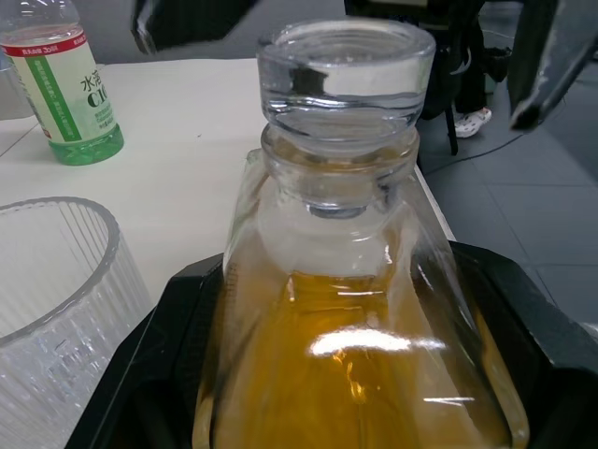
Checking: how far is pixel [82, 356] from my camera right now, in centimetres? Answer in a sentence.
Its depth is about 10.8 cm.
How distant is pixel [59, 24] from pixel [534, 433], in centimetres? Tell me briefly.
Straight line: 36.9 cm.
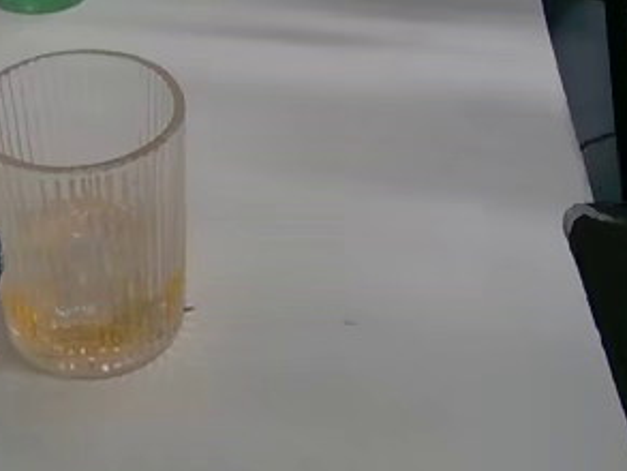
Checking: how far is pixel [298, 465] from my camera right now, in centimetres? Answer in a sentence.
Its depth is about 27.8 cm.
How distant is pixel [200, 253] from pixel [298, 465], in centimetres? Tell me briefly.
Straight line: 10.2 cm.
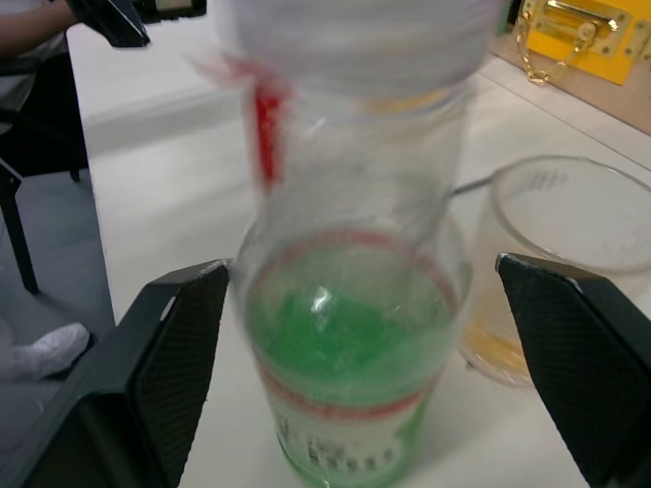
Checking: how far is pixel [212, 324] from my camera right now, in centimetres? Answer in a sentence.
Its depth is about 9.0 cm.
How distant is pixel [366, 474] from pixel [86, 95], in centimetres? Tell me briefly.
Straight line: 44.7 cm.
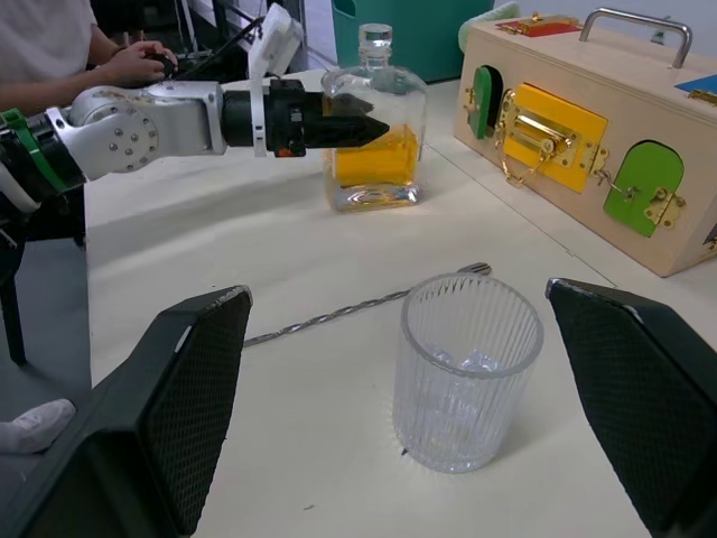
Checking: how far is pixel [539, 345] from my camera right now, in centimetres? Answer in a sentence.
Its depth is about 19.6 cm.
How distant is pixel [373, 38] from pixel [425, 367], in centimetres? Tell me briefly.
Straight line: 28.8 cm.
